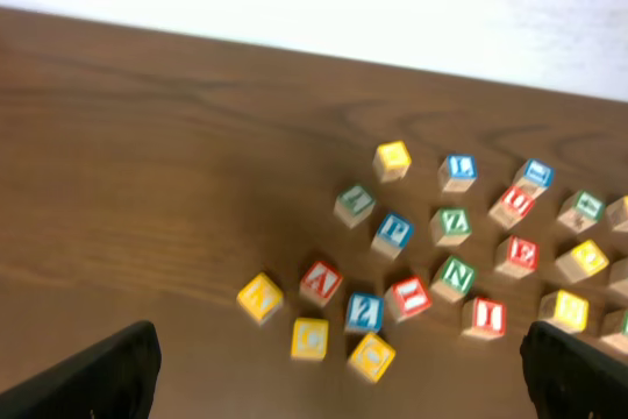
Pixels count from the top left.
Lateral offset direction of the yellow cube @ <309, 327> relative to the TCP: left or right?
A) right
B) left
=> B)
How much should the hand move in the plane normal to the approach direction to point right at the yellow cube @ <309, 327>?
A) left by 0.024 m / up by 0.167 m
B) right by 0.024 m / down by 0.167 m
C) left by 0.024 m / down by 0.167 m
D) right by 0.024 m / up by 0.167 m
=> C)
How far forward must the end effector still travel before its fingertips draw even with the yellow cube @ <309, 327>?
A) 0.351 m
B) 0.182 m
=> B)
